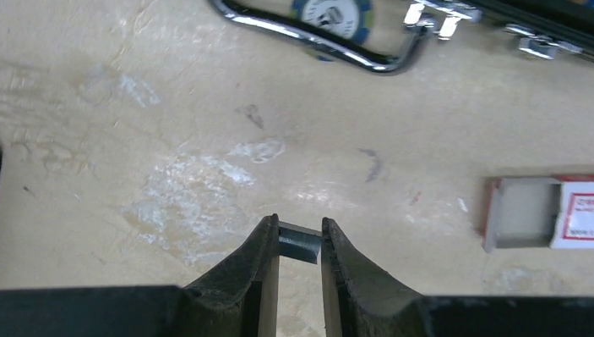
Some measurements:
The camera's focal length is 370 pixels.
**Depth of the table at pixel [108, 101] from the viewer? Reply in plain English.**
It's 0.210 metres away.

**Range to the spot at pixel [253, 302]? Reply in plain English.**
Close to 0.083 metres.

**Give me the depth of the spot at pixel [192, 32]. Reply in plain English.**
Depth: 0.192 metres.

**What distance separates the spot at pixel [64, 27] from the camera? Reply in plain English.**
Somewhere near 0.200 metres.

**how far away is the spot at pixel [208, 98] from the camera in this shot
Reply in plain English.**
0.202 metres.

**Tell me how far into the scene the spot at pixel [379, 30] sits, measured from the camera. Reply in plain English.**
Its depth is about 0.179 metres.

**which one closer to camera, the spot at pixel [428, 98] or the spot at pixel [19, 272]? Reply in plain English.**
The spot at pixel [428, 98] is nearer.

